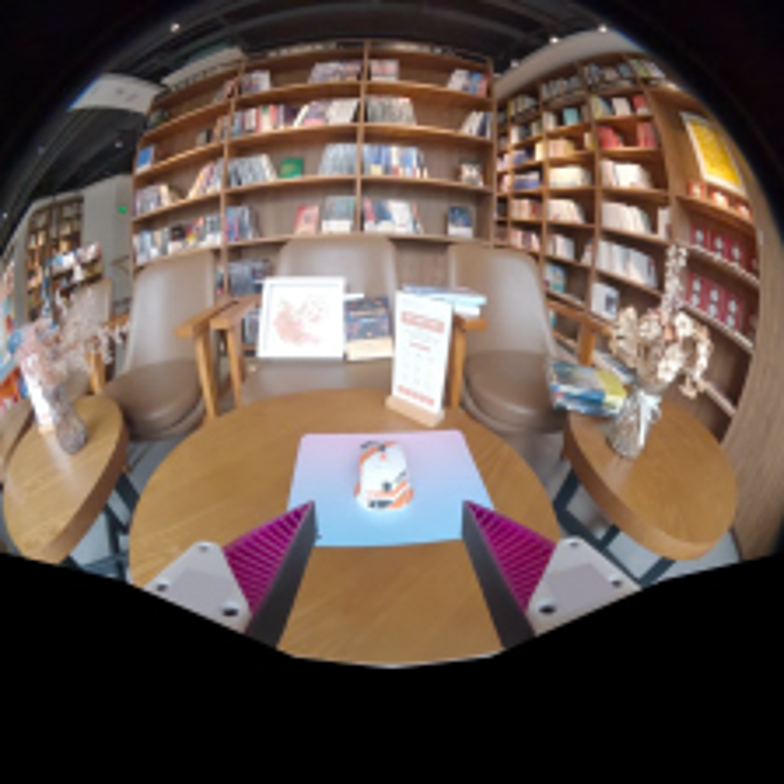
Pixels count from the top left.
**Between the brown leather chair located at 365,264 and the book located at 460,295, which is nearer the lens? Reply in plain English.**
I'd say the book.

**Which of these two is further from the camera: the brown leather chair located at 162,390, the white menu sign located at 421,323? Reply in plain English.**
The brown leather chair.

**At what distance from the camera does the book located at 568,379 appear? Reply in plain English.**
Roughly 23.7 in.

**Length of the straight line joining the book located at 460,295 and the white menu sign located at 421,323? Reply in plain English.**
They're about 15.4 in apart.

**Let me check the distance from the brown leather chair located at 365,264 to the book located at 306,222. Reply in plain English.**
Best guess: 43.2 in.

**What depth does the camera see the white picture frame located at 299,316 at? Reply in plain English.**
Roughly 37.8 in from the viewpoint.

